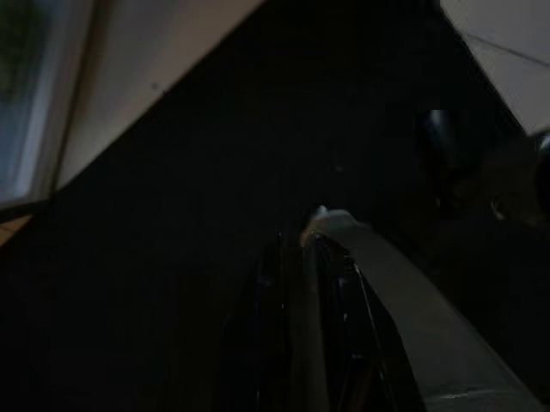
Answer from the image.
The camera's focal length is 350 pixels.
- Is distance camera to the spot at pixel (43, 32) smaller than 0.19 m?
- No.
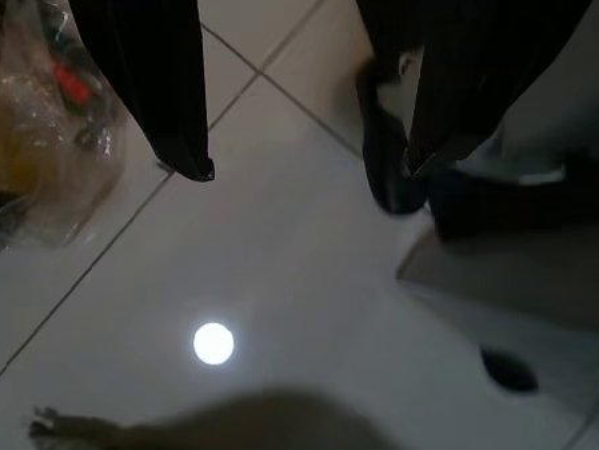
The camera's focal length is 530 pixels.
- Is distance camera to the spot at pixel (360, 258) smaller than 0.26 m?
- No.
